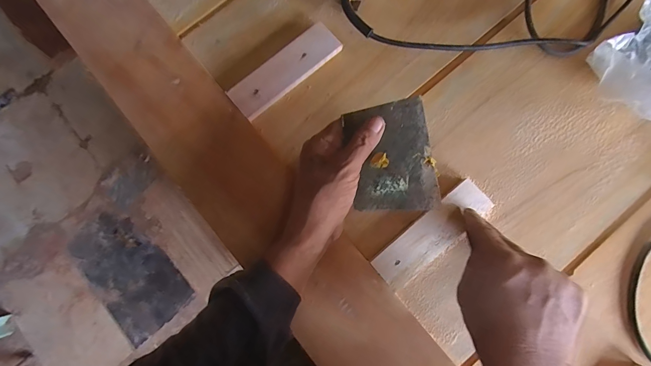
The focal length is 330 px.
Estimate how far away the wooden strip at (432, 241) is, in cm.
36.9
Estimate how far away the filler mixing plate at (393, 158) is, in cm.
34.0
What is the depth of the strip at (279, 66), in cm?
41.2
